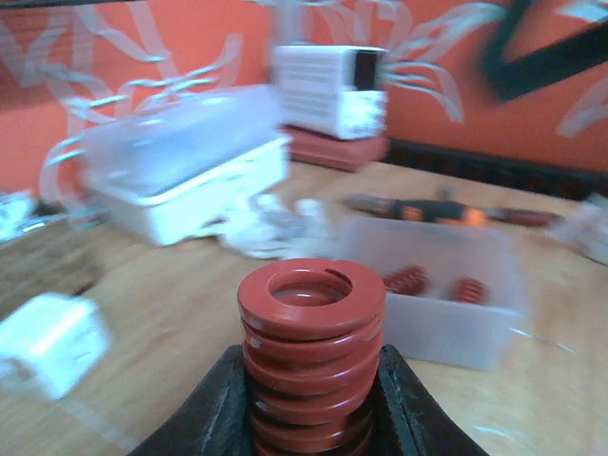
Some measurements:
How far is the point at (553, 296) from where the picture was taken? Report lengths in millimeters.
354 millimeters
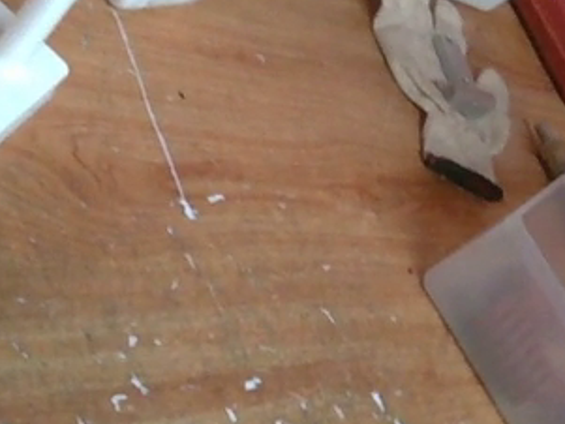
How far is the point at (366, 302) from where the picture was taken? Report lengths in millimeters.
375 millimeters
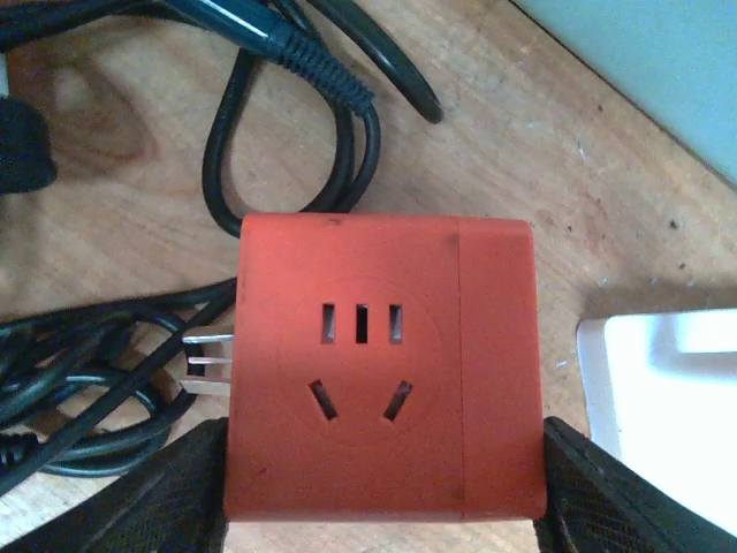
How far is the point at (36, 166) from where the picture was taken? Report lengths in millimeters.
111 millimeters
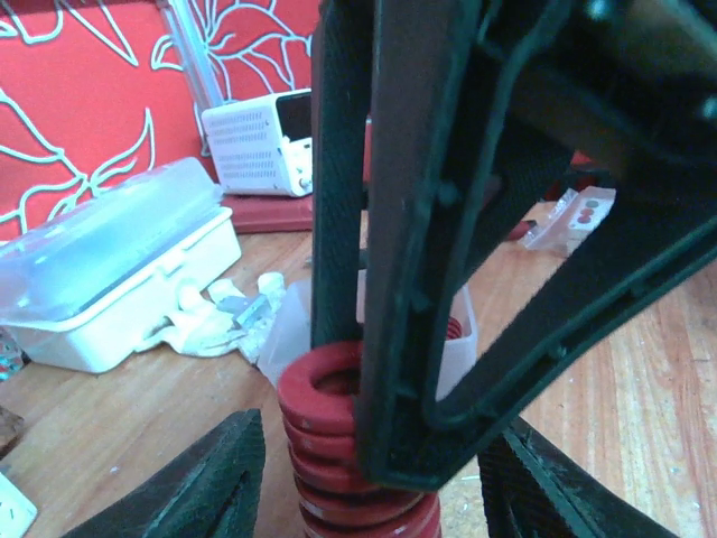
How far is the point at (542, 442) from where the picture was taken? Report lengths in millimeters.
73 millimeters
